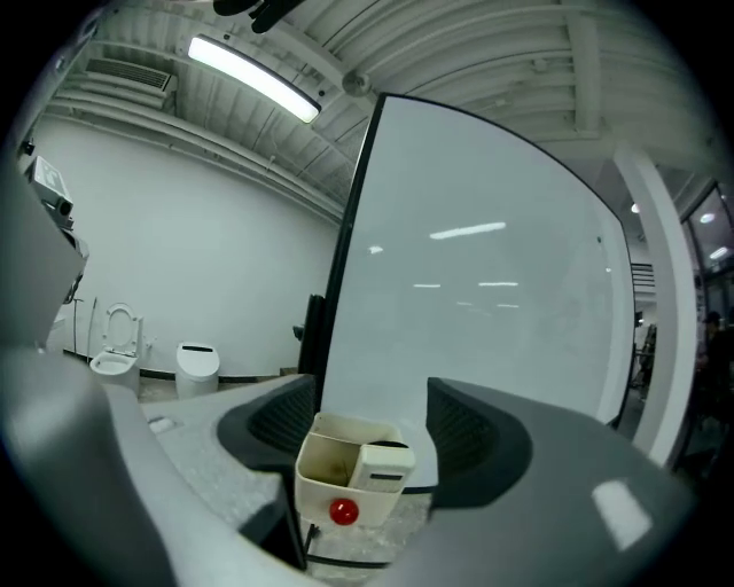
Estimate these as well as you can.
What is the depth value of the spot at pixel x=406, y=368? I'd say 227 mm.
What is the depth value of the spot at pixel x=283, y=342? I'd say 2260 mm.
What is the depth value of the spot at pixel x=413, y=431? I'd say 213 mm.
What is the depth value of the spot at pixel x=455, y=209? I'd say 261 mm.
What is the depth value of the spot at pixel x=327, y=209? I'd say 2337 mm.
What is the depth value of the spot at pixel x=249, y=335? I'd say 1910 mm.
